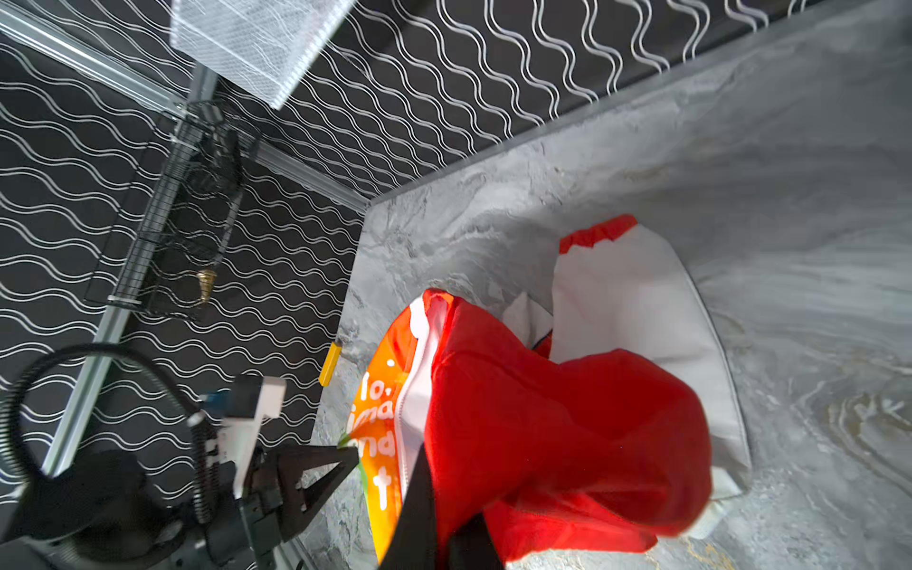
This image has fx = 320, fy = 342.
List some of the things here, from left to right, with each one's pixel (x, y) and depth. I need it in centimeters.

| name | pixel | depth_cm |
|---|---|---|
| black wire basket | [163, 253] | 61.8 |
| yellow plastic object | [330, 363] | 72.8 |

